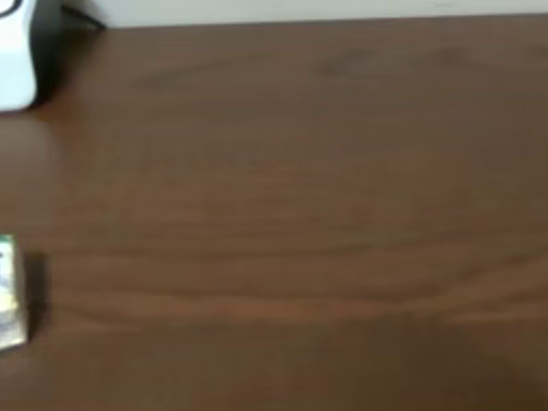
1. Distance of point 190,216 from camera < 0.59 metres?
Yes
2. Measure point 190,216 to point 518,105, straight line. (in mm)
Roughly 229 millimetres
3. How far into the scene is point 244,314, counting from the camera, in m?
Roughly 0.332 metres
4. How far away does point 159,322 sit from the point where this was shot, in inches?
Roughly 13.1 inches
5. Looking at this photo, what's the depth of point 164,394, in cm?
Roughly 30.0 centimetres
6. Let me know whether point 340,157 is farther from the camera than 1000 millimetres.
No
